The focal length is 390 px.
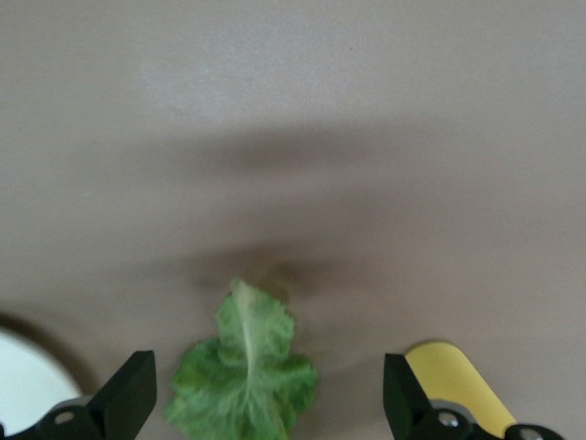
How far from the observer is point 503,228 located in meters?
0.302

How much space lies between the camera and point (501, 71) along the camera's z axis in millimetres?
271

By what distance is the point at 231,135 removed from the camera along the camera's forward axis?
10.70 inches

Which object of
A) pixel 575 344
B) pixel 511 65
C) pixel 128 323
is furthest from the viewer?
pixel 575 344

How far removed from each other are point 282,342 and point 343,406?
95 millimetres

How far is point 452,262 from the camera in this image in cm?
30.8

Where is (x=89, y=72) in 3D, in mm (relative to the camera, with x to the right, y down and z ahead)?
(-134, -97, 257)

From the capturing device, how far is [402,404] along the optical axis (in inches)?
4.66

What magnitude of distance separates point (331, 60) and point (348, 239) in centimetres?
12.9

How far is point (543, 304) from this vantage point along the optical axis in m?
0.323

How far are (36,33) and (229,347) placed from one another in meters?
0.254

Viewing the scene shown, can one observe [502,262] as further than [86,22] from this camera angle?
Yes

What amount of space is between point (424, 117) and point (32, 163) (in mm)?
277

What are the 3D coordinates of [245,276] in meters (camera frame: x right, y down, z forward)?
(-0.037, 0.044, 0.302)

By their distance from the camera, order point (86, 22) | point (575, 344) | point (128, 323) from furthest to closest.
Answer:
point (575, 344) > point (128, 323) > point (86, 22)

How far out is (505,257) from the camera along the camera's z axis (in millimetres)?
309

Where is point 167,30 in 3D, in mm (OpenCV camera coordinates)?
(-82, -123, 252)

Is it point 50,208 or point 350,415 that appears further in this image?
point 350,415

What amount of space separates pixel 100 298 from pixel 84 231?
54 millimetres

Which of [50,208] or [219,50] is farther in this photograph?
[50,208]

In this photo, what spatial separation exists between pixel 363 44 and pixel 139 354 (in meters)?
0.230

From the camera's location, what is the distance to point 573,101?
0.916ft

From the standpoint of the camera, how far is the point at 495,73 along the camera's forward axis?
0.889 ft
